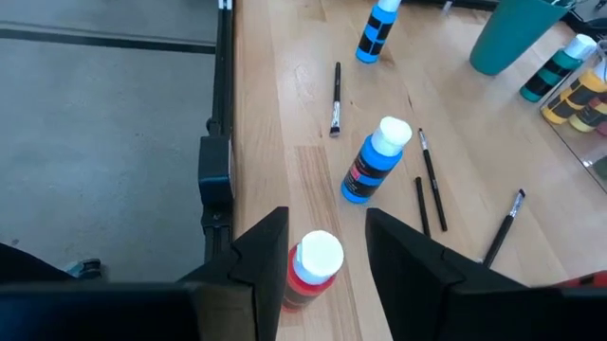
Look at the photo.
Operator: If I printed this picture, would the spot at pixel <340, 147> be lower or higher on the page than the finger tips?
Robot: higher
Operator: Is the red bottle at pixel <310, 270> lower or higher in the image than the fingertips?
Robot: lower
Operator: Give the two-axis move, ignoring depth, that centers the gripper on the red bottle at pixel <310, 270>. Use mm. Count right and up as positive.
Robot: [-6, -58]
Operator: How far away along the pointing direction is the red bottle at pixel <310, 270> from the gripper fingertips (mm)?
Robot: 45
